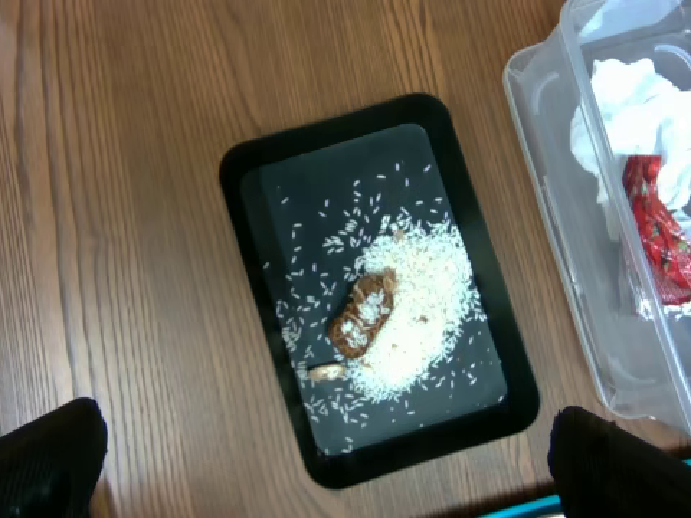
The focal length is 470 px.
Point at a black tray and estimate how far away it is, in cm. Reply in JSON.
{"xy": [297, 167], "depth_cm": 39.6}
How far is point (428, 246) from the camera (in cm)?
39.4
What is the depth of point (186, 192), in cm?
39.6
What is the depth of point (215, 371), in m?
0.388
